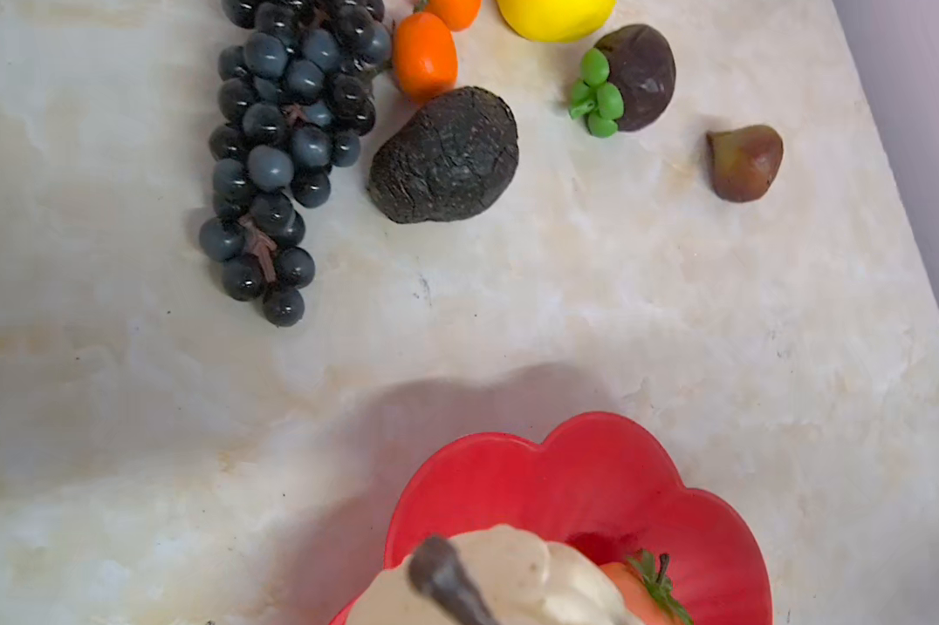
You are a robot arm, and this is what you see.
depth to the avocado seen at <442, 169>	27.9cm
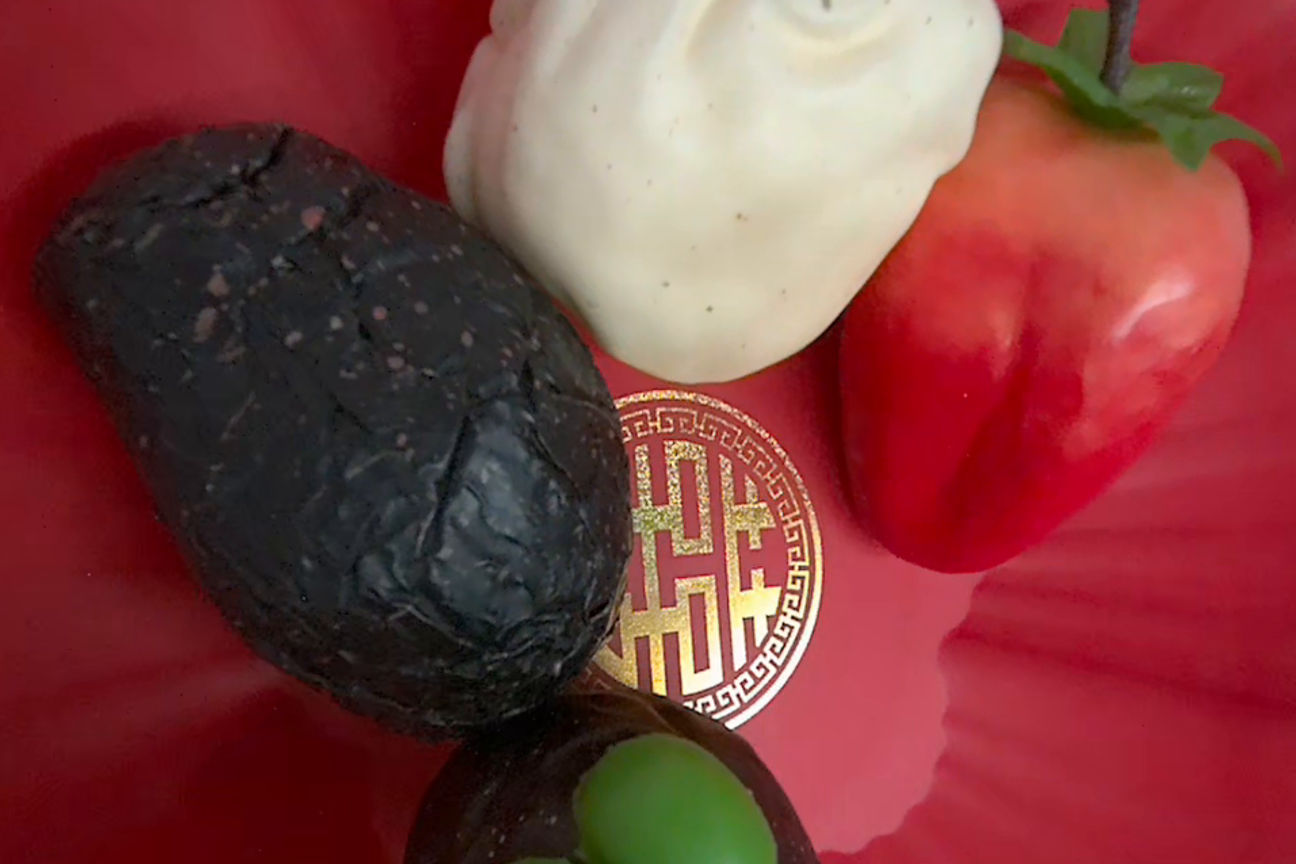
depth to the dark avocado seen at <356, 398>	9.7cm
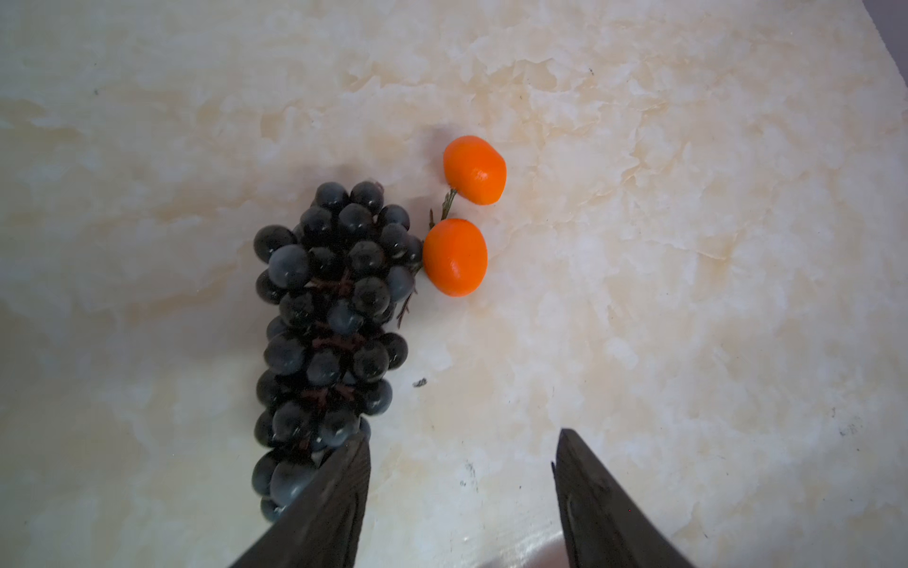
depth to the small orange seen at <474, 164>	18.4cm
